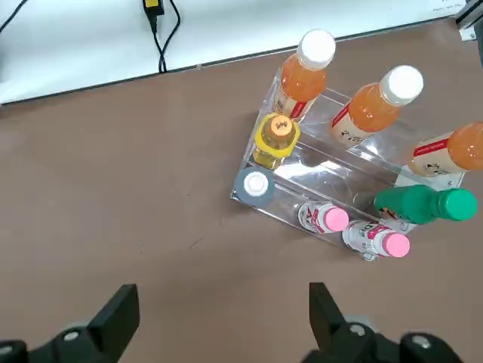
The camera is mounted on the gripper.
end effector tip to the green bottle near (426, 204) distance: 40.2 centimeters
